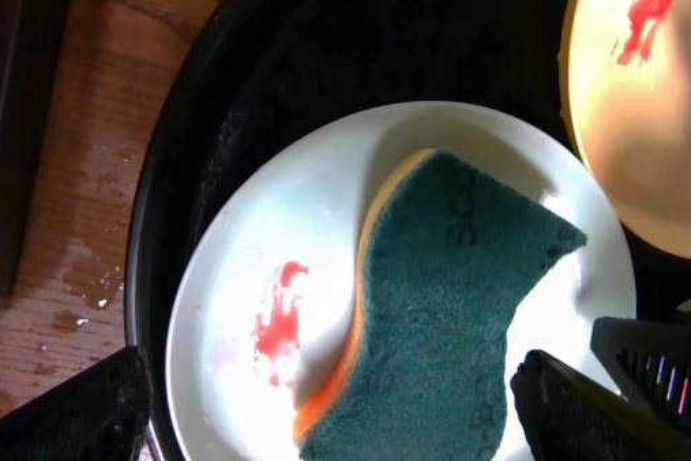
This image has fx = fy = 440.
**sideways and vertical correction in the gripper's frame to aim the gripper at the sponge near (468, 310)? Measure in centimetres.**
right 4.7 cm; down 2.4 cm

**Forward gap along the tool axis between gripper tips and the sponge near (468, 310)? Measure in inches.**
about 2.0 in

